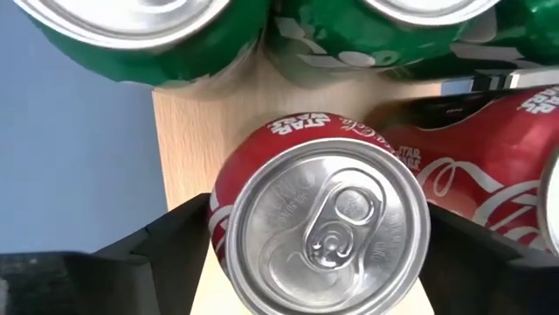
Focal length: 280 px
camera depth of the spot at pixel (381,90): 19.0 centimeters
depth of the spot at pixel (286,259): 7.7 centimeters
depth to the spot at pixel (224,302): 19.9 centimeters
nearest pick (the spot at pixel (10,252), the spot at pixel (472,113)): The spot at pixel (472,113)
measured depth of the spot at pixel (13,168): 20.4 centimeters
